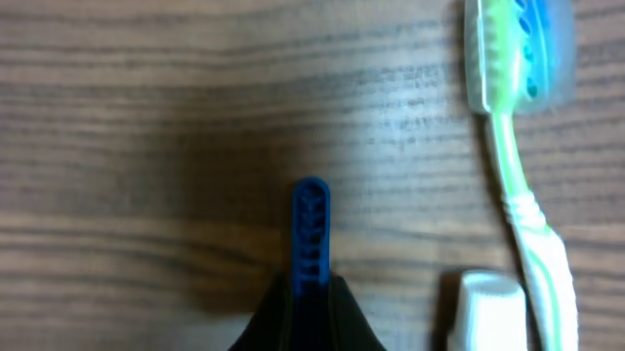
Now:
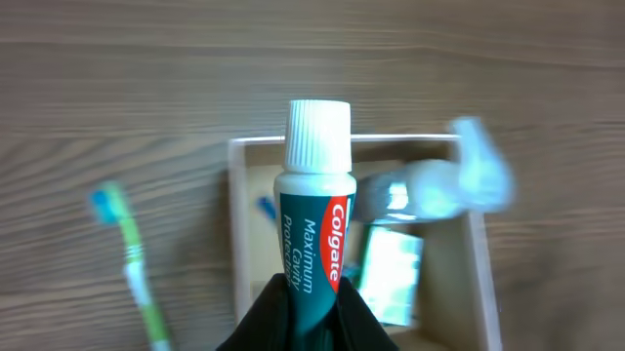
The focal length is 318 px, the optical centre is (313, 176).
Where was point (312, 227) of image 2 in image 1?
moved
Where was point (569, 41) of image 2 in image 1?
out of view
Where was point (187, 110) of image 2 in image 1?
out of view
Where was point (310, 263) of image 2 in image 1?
moved
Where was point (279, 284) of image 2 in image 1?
on the gripper
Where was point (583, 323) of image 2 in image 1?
out of view
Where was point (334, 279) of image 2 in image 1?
moved
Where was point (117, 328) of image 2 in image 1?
out of view
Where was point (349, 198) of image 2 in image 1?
moved
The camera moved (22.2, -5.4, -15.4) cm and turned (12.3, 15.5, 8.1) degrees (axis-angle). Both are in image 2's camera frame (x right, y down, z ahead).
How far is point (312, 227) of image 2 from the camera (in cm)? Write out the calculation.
Match in image 1: it moved, so can't triangulate
Depth by eye ≈ 7.5 cm
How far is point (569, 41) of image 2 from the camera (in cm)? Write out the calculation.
Match in image 1: out of view, so can't triangulate
Depth by eye ≈ 45.8 cm
